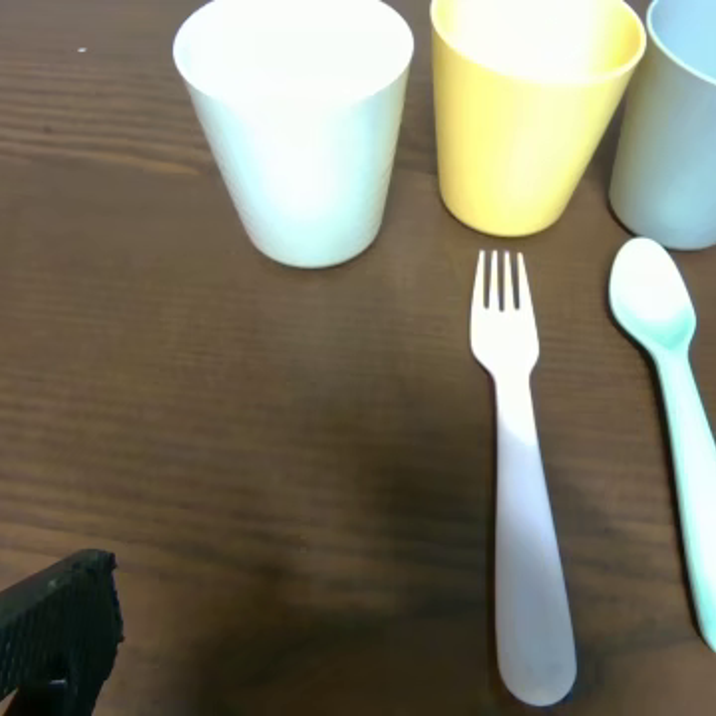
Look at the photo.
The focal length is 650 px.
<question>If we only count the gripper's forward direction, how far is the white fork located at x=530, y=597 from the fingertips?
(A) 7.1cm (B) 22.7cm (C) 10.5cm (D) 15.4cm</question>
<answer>(A) 7.1cm</answer>
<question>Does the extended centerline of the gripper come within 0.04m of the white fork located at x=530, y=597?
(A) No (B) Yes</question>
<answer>(A) No</answer>
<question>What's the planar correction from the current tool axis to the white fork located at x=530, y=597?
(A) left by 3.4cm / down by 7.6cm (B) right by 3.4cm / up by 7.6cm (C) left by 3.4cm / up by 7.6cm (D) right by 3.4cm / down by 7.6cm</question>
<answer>(D) right by 3.4cm / down by 7.6cm</answer>
